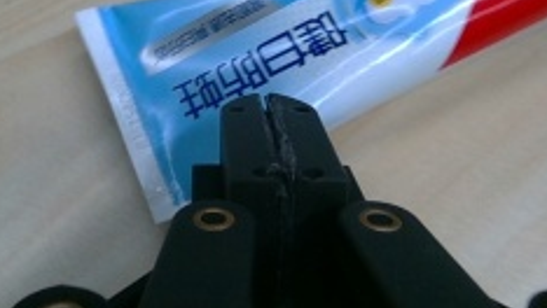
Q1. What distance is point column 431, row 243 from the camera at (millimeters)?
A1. 70

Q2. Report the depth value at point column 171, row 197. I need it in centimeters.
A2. 11.4

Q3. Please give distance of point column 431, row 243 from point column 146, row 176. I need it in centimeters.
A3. 7.0

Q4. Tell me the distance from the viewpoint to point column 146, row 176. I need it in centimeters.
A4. 11.8

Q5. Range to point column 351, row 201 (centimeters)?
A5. 8.1

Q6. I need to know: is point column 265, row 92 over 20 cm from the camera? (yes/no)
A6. no

